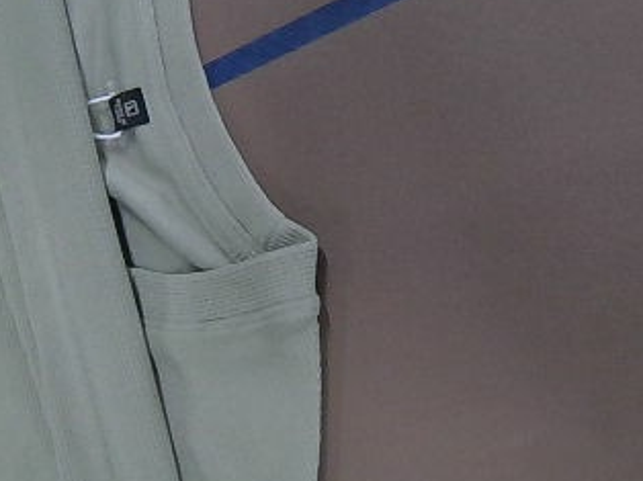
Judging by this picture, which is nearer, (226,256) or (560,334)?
(560,334)

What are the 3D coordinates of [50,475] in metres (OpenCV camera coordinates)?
(-0.107, 0.093, 0.382)

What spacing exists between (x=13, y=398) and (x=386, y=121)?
190 mm

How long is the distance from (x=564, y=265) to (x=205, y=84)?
5.72 inches

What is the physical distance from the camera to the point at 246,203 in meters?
0.344

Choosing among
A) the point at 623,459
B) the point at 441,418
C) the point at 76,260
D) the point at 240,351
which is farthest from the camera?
the point at 76,260

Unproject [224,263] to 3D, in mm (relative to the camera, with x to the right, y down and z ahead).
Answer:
(-35, 8, 349)

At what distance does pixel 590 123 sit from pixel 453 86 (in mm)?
47

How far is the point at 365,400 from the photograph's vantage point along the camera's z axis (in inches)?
12.78

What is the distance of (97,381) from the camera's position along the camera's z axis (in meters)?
0.367

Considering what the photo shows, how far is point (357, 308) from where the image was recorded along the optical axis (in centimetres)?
32.6

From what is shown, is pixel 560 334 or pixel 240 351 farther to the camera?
pixel 240 351

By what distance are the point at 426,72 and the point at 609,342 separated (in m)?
0.107

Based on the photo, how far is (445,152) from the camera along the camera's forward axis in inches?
12.35

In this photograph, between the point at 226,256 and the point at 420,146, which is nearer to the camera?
the point at 420,146

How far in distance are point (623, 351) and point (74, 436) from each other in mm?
211

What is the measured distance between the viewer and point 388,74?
323 mm

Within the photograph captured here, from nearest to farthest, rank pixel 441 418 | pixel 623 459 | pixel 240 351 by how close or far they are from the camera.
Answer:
pixel 623 459
pixel 441 418
pixel 240 351

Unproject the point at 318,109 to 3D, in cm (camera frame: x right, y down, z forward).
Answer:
(-0.1, -4.5, 33.4)

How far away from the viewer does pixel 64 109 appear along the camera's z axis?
0.375 m

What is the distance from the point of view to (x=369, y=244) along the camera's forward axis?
0.325m

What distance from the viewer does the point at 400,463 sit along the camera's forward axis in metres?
0.318
